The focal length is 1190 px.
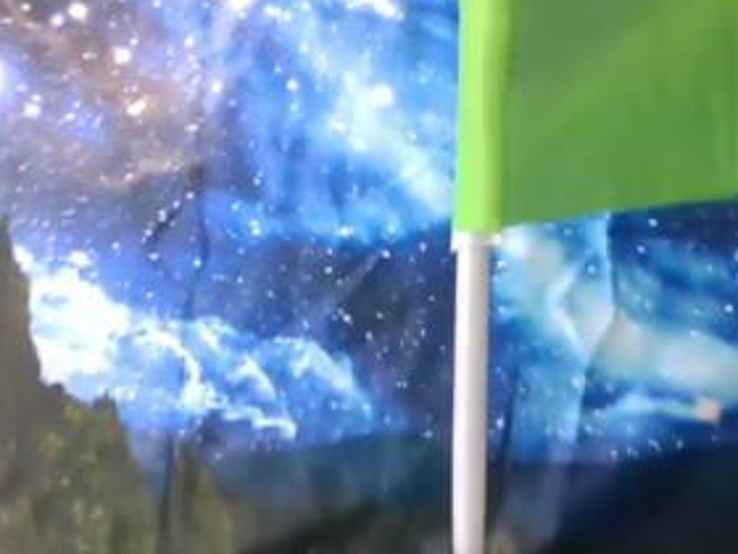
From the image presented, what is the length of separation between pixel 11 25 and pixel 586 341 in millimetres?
327

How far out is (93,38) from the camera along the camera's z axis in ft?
1.996

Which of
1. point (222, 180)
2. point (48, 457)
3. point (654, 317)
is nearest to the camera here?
point (654, 317)

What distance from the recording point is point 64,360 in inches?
25.06

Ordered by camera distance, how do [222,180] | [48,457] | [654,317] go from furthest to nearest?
[48,457], [222,180], [654,317]

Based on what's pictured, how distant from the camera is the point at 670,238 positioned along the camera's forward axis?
55.6cm

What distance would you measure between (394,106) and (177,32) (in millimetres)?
114

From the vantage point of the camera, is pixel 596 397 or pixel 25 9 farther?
pixel 25 9

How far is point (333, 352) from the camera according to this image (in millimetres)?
603

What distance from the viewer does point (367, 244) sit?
0.591 metres

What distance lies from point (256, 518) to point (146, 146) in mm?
198

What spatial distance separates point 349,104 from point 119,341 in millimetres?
172

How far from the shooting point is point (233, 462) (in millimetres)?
623

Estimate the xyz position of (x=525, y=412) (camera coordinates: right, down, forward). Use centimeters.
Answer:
(7.7, 6.7, 58.3)

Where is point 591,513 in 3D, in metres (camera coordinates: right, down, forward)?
(0.110, 0.117, 0.582)

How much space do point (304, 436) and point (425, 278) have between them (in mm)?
104

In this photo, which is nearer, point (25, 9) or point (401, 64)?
point (401, 64)

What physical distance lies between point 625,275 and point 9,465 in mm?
338

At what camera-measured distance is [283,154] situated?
1.951 ft

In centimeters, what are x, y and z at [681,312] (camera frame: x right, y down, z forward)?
(14.9, 1.7, 55.9)

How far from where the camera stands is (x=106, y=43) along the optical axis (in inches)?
23.91

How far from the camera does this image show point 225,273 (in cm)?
61.0

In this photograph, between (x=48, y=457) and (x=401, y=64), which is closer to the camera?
(x=401, y=64)
